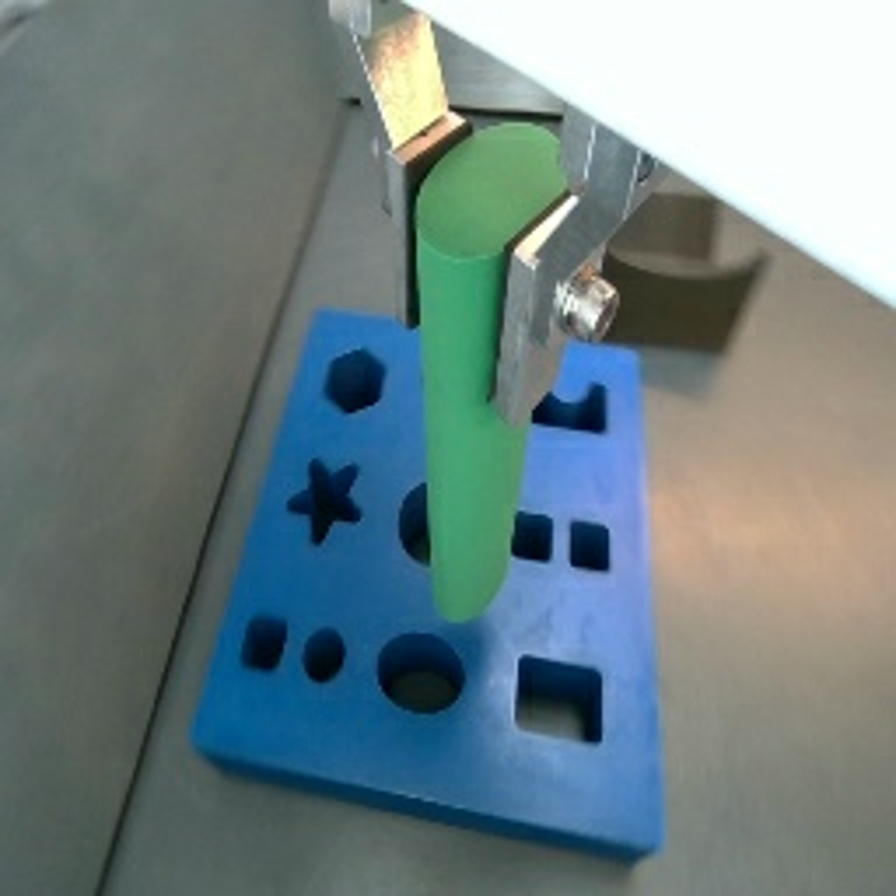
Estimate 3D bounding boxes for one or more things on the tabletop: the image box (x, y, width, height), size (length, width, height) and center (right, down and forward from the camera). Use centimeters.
- blue shape sorting board: [192, 312, 470, 549], [22.7, 22.6, 4.9], [0.0, 4.8, 33.6] cm

